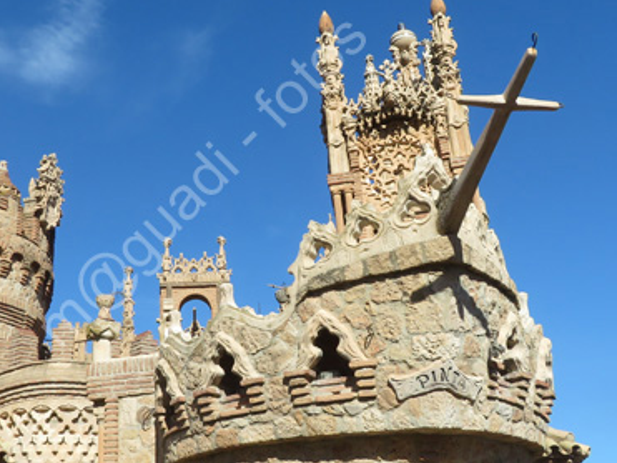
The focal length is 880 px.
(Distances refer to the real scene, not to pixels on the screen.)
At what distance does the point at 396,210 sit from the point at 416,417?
1885 millimetres

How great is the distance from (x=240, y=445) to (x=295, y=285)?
1.63 metres

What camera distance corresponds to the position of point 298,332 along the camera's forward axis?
338 inches

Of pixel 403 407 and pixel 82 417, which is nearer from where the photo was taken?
pixel 403 407

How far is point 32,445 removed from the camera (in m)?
14.8

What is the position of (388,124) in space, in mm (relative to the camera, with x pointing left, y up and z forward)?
(-1581, 2154, 17883)

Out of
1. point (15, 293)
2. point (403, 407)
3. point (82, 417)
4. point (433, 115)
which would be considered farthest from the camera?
point (15, 293)

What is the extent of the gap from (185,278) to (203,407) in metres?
23.1

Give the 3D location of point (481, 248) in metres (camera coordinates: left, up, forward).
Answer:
(-1.61, -0.16, 8.55)

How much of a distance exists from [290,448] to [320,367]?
2.71 feet

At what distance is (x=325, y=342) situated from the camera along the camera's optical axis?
8.55 meters

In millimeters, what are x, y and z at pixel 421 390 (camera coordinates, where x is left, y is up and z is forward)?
(-979, -1393, 7971)

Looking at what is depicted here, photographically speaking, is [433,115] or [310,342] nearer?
[310,342]

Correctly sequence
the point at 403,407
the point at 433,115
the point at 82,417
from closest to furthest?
1. the point at 403,407
2. the point at 82,417
3. the point at 433,115

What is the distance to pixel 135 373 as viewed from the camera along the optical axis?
38.8ft

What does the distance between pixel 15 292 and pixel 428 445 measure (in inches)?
597

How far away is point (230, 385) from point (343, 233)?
6.40 feet

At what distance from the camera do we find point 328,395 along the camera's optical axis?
27.0ft

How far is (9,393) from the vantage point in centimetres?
1523

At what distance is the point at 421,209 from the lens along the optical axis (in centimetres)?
840

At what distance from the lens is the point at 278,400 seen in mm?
8434

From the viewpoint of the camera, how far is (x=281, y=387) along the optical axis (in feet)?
27.7

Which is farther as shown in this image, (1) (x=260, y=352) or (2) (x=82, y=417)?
(2) (x=82, y=417)
